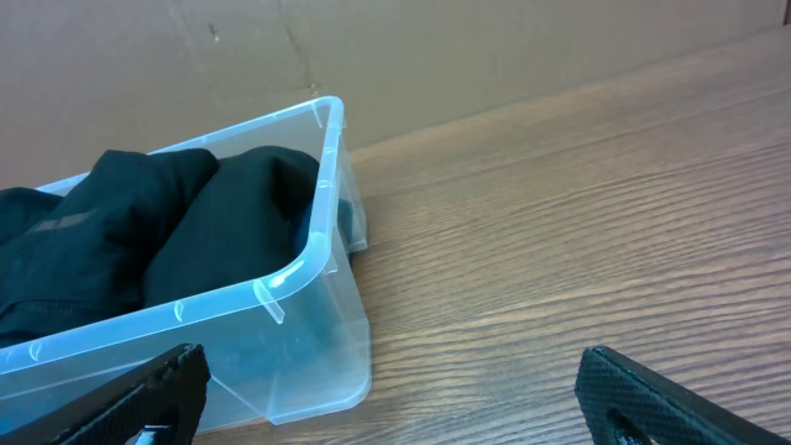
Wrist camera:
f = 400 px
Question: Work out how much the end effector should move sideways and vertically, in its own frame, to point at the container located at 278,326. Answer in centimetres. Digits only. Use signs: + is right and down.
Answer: (-5.9, 6.3)

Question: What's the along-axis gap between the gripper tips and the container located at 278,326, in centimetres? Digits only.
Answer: 9.2

